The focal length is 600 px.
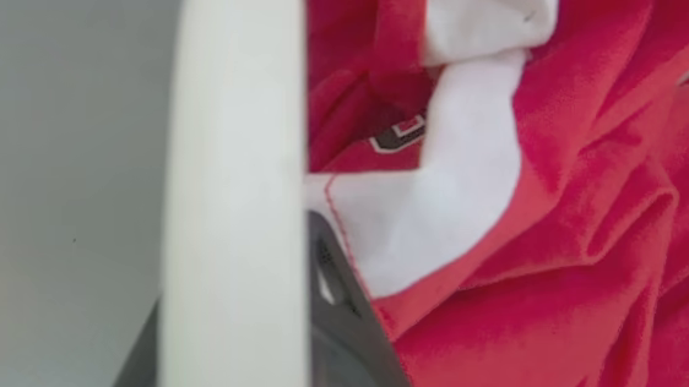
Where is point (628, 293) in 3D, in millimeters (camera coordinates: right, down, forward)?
(63, 23, 146)

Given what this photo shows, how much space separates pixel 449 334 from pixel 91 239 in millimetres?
120

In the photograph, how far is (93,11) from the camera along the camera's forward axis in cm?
18.1

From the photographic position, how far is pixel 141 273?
0.197 metres

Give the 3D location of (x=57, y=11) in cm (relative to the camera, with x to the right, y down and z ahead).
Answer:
(-9.0, -5.8, 17.7)

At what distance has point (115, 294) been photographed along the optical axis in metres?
0.195

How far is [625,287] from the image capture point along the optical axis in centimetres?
14.6

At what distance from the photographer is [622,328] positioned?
154 millimetres

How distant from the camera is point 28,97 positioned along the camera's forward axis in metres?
0.177

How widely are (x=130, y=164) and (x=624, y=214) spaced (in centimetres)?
14.1

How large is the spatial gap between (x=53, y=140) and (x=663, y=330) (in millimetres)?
186

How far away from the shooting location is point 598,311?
0.473 feet

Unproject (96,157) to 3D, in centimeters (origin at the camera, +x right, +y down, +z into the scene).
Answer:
(-8.1, -1.2, 18.7)

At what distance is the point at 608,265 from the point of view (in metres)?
0.147

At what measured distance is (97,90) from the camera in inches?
7.25
